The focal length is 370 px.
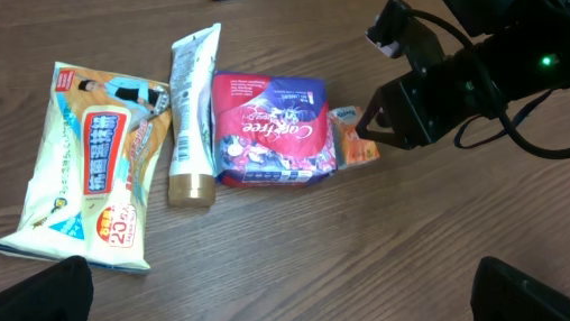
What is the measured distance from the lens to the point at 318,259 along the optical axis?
419 millimetres

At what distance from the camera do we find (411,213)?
0.474m

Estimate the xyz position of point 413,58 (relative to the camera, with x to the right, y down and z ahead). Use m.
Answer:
(0.120, -0.095, 0.340)

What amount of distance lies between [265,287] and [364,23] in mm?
416

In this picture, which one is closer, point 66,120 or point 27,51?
point 66,120

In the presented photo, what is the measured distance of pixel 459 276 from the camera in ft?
1.522

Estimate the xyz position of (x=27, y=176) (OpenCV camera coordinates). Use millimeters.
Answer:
(-259, 16, 359)

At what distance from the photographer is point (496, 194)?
1.721ft

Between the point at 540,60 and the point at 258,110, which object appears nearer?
the point at 540,60

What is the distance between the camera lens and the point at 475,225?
0.497 metres

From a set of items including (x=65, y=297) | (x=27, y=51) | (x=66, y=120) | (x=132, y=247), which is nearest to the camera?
(x=65, y=297)

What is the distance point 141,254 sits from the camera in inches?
13.20

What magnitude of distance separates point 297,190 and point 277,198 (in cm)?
2.7

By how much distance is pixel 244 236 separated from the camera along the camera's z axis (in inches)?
15.85

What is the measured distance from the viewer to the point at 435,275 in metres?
0.455

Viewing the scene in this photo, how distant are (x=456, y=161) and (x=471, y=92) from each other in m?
0.248

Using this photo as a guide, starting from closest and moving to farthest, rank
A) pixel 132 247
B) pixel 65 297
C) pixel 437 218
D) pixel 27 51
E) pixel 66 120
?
pixel 65 297 < pixel 132 247 < pixel 66 120 < pixel 27 51 < pixel 437 218

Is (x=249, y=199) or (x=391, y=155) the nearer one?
(x=249, y=199)

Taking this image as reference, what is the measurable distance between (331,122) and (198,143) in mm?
168

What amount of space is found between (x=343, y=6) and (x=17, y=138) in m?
0.473

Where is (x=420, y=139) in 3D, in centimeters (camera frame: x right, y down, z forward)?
(12.1, -1.9, 32.9)

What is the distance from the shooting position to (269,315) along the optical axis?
1.258 ft

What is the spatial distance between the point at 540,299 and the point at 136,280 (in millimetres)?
359
